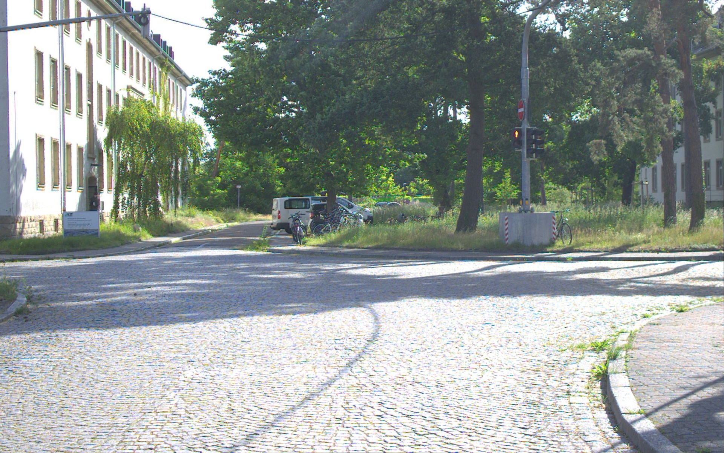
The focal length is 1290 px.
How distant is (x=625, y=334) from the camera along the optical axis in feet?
48.7

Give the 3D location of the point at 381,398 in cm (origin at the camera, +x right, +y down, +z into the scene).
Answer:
(17, 135, 997)

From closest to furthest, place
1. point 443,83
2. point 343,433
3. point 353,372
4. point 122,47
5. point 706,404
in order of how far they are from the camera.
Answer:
point 343,433 → point 706,404 → point 353,372 → point 443,83 → point 122,47

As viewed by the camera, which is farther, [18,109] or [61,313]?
[18,109]

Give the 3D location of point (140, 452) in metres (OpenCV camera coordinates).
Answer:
(-1.33, 1.39, 7.87)

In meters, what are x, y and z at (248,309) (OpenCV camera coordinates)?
(-1.54, 1.21, 17.90)

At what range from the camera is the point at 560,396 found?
34.4 feet

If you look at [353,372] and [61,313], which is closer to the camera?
[353,372]

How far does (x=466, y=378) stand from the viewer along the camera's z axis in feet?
36.9

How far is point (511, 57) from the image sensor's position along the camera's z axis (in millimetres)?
39580

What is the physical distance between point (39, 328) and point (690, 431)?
393 inches

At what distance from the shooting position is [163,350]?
13.3 m

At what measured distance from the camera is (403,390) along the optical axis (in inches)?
409

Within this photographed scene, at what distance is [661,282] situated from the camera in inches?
944

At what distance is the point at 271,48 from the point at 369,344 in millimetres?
42246

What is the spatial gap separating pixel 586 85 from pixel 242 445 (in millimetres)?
37635

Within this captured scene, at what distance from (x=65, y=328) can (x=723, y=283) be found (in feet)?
41.7

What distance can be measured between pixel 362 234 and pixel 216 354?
98.5 feet

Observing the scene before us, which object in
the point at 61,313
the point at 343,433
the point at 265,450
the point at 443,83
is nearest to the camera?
the point at 265,450

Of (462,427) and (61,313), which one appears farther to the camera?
(61,313)

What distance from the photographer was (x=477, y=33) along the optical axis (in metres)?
41.7

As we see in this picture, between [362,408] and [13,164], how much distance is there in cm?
3997

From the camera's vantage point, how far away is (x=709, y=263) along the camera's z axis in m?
29.7
